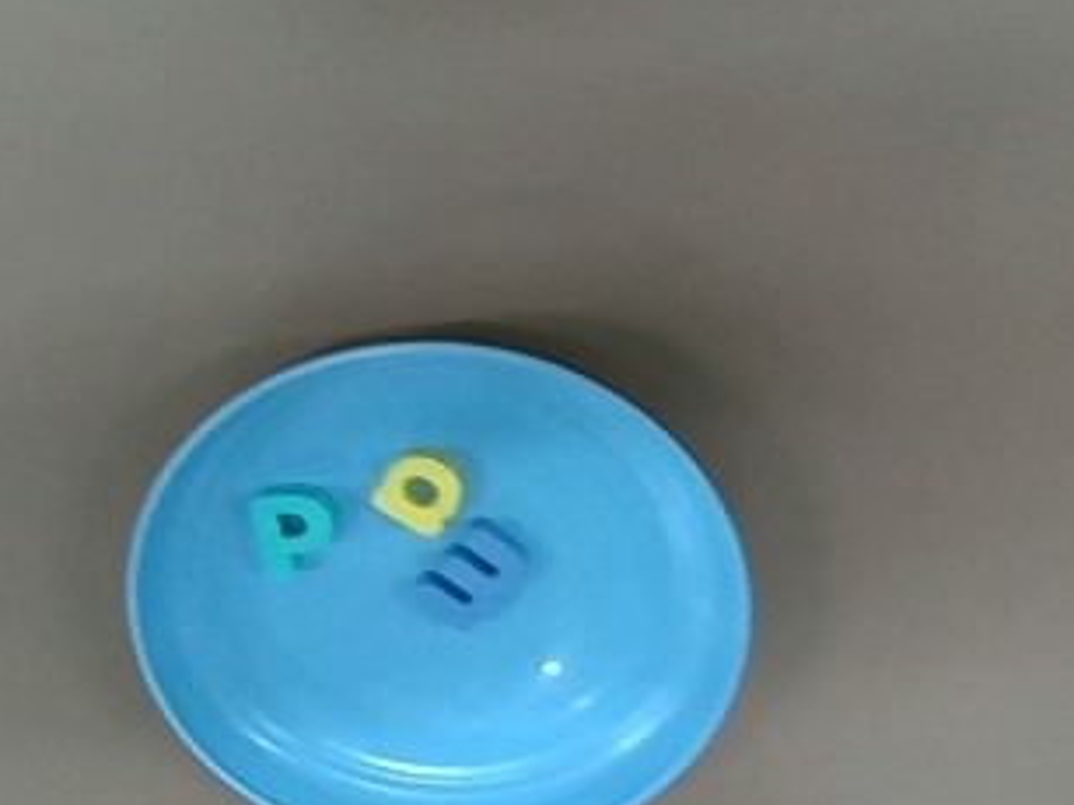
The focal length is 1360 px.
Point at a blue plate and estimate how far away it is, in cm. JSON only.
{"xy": [442, 589], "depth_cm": 44.3}
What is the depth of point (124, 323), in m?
0.41
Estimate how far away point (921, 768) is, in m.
0.50
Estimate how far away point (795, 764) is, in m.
0.49
